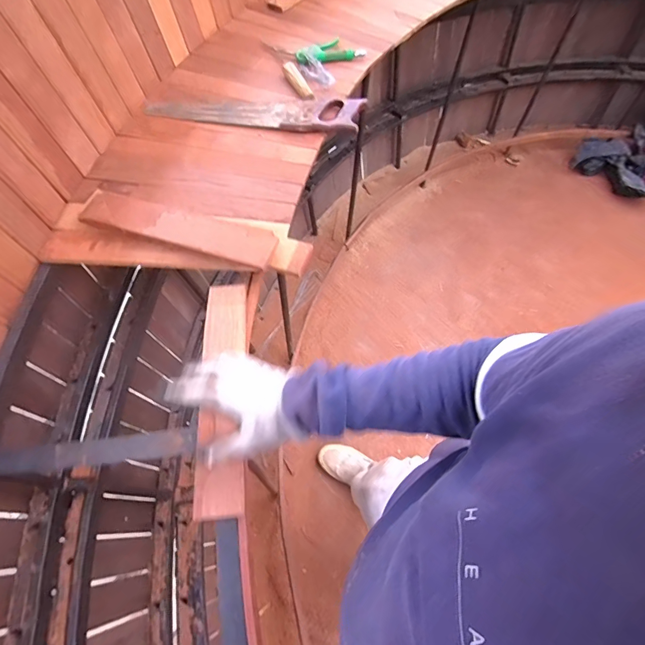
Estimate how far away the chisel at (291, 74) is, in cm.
92.8
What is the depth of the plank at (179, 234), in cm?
67.1
